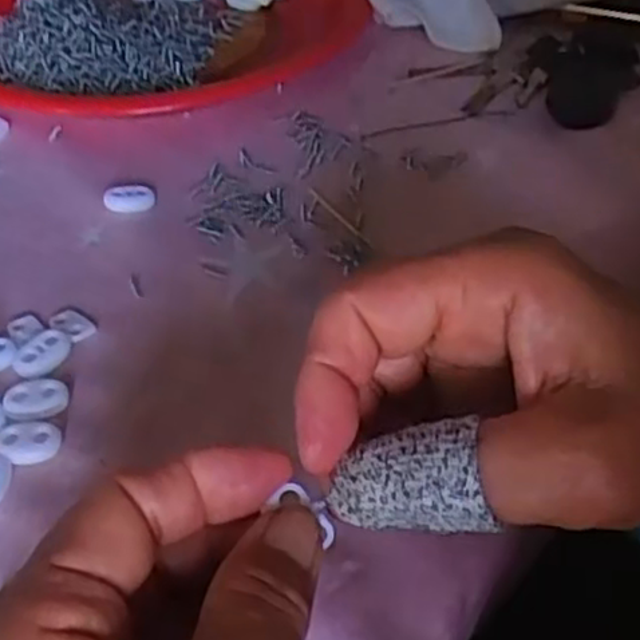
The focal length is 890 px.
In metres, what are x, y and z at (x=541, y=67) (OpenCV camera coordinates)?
(0.118, -0.134, 0.473)

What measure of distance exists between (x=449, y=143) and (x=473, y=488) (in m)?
0.258

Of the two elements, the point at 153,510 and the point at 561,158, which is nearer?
the point at 153,510

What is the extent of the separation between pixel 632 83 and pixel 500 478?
344 mm

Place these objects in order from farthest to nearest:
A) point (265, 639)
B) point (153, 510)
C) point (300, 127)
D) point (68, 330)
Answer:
point (300, 127) → point (68, 330) → point (153, 510) → point (265, 639)

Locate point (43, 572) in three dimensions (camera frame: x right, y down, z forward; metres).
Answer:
(-0.056, 0.051, 0.180)

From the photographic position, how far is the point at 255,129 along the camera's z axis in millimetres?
430

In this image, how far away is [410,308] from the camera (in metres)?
0.217

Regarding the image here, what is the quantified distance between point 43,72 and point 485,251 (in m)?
0.315

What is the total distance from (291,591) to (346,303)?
6.9cm

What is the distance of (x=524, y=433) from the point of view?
20.2cm

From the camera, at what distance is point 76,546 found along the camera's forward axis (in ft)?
0.607

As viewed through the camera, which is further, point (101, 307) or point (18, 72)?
point (18, 72)

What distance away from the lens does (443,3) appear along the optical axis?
1.597ft

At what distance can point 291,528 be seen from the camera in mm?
209

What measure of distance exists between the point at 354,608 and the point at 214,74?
32.6 centimetres

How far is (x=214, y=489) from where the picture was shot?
0.209m

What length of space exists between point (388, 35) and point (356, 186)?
0.139 metres

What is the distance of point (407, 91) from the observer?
0.466 m

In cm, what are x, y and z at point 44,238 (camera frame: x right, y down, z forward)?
(-12.0, -3.5, 38.4)

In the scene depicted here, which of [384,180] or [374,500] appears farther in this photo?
[384,180]

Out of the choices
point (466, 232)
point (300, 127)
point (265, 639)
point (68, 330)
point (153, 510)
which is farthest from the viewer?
point (300, 127)

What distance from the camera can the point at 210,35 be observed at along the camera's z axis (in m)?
0.503
